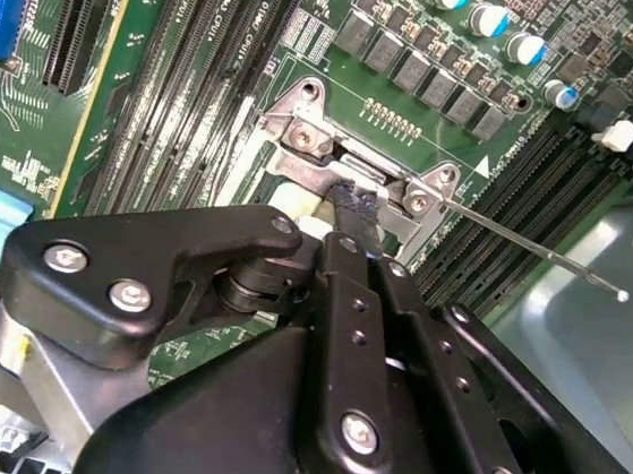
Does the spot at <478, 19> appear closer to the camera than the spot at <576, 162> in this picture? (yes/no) Yes.
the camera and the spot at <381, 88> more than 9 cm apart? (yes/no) Yes.
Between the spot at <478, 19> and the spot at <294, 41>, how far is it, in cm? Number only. 5.3
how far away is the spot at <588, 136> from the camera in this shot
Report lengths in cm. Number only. 14.1
